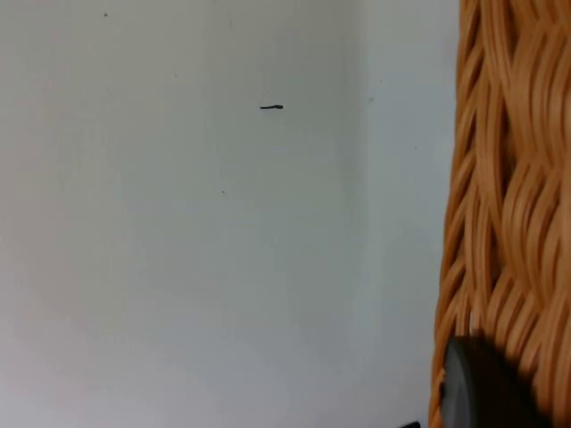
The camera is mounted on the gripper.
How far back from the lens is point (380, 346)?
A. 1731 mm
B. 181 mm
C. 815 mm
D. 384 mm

D

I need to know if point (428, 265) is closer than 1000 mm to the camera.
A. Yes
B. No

A

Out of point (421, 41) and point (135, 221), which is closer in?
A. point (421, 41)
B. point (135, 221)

B

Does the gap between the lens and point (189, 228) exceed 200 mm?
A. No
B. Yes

B

